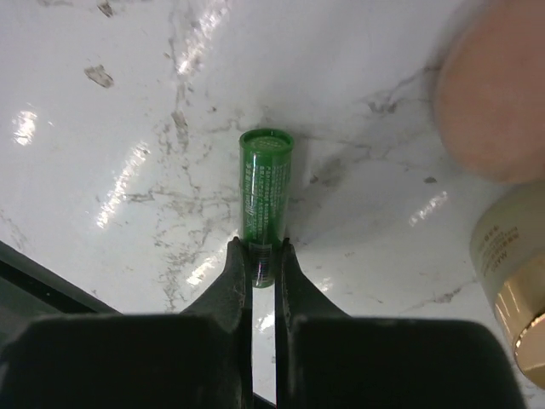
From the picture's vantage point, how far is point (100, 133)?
139 millimetres

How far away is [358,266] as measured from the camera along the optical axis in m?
0.151

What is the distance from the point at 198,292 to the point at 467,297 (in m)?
0.134

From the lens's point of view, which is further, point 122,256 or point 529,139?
point 122,256

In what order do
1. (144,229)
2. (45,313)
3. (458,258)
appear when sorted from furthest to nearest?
(45,313), (144,229), (458,258)

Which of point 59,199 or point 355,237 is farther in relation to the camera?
point 59,199

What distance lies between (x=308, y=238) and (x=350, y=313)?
2.05 inches

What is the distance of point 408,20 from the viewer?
0.312 feet

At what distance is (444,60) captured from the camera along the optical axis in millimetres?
99

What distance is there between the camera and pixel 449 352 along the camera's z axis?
0.032 metres

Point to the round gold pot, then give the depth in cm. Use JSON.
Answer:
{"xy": [515, 282], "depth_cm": 9.9}

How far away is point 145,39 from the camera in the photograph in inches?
4.47

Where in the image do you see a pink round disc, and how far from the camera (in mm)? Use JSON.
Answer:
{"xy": [490, 102], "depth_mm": 91}

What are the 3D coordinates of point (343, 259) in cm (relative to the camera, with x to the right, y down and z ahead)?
(3.3, 2.4, 15.1)

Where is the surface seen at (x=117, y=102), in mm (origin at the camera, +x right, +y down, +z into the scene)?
(-60, -40, 129)

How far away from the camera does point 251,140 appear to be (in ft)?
0.385

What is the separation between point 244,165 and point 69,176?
0.313 feet

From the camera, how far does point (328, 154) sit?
12.4cm

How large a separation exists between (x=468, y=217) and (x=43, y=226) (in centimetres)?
20.9
